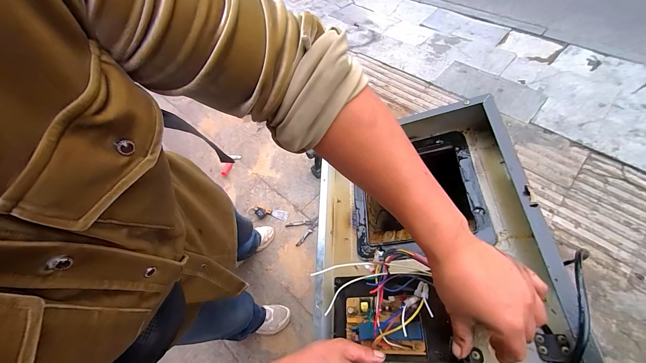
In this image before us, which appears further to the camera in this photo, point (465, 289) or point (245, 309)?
point (245, 309)

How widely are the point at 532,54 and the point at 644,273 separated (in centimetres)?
150.7

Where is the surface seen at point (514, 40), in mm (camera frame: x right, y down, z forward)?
(1373, -1013, 1988)

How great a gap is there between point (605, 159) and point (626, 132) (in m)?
0.31

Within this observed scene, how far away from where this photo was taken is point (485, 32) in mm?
2056

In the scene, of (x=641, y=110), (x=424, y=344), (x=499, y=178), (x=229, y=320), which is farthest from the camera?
(x=641, y=110)

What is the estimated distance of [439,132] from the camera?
498mm

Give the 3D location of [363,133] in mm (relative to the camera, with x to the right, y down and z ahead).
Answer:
(35, -42, 240)

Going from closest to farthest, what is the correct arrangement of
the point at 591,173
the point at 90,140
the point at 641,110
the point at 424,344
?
the point at 90,140 < the point at 424,344 < the point at 591,173 < the point at 641,110

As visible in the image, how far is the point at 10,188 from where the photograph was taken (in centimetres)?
14.3

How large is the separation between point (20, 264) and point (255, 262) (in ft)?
3.73

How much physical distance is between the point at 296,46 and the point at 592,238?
5.326 ft

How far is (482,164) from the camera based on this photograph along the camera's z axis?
444 mm

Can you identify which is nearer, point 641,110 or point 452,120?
point 452,120

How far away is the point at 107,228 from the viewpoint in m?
0.20

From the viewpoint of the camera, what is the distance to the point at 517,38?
200.4 centimetres

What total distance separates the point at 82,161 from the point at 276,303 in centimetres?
110.5

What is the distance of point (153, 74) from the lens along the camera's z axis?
0.18 m

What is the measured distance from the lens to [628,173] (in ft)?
4.60

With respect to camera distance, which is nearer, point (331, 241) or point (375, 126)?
point (375, 126)

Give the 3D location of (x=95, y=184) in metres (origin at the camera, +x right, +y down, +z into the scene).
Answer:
(-0.142, 0.002, 0.173)

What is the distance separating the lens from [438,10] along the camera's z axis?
2.27 m

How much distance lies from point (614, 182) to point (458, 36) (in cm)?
134.7
